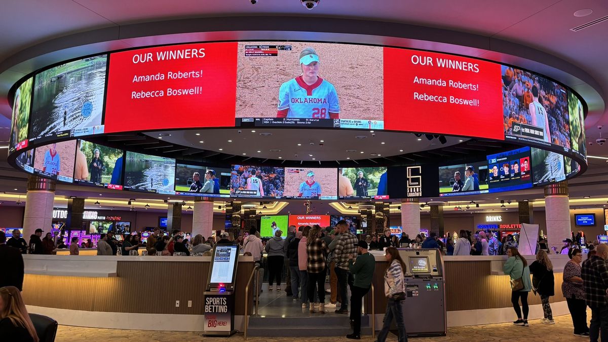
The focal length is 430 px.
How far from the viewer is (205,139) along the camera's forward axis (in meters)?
12.7

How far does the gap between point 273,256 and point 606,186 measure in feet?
54.9

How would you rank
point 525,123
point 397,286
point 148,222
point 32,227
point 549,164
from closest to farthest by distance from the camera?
point 397,286 → point 525,123 → point 549,164 → point 32,227 → point 148,222

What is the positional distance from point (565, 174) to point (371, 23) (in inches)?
288

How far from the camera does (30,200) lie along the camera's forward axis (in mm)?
14703

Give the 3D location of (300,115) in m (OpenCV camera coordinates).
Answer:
(-0.05, -0.83, 6.39)

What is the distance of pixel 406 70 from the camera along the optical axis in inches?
266

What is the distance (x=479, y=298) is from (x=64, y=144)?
36.7ft

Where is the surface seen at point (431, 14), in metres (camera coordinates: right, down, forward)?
(1.95, -2.37, 6.50)

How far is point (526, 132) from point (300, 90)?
3940 millimetres

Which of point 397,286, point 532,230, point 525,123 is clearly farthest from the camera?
point 532,230

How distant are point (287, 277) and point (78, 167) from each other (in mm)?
7283

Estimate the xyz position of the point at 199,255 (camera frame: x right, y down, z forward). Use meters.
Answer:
(-2.01, 1.63, 8.23)

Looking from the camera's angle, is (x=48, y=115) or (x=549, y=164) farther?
(x=549, y=164)

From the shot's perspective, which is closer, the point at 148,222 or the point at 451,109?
the point at 451,109

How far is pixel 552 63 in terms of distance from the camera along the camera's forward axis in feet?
24.8

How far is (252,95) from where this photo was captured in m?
6.46

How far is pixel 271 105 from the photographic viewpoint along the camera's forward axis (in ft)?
21.1

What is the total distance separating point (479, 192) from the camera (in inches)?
582

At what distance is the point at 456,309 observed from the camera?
805 cm

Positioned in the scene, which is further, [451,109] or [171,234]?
[171,234]

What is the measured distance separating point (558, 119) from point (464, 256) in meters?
3.03

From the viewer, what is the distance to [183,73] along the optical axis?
21.9 feet
